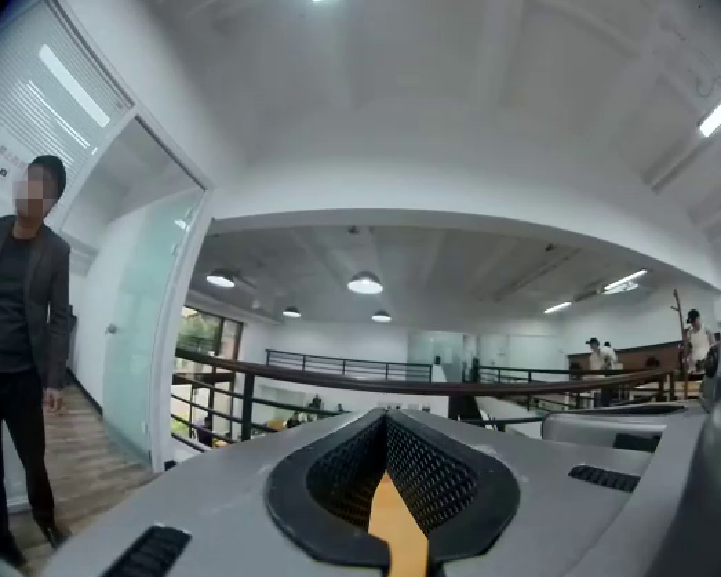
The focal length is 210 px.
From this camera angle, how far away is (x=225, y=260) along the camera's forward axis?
4.80 meters

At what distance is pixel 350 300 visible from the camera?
6.56 metres

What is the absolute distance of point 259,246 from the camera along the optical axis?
4.50 metres

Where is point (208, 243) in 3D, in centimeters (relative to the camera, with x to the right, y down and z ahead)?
(-335.8, -103.7, 415.7)

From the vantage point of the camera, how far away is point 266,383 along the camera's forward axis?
6286 mm

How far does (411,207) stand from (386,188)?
0.27 m

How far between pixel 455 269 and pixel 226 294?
577.0 cm

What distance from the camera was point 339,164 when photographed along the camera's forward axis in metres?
1.69

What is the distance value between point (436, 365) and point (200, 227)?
21.254 feet

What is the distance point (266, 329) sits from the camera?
683.9cm

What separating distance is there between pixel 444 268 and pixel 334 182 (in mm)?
4011

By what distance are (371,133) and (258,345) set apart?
22.332 feet

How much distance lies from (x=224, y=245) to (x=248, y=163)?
299.1 centimetres

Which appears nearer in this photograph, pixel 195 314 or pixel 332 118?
pixel 332 118

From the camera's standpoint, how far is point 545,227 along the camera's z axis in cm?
121.2

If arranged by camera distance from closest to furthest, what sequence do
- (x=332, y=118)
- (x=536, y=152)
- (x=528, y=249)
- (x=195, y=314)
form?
(x=536, y=152)
(x=332, y=118)
(x=528, y=249)
(x=195, y=314)

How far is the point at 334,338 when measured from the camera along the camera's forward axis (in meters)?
6.51

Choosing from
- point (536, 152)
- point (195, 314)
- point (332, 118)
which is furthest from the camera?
point (195, 314)

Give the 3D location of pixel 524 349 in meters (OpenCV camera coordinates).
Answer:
(5.329, 1.929, 5.445)

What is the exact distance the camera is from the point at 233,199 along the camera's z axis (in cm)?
175.6

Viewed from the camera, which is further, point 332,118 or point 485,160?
point 332,118

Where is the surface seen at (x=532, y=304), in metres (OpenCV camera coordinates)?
(5.757, 0.428, 5.683)
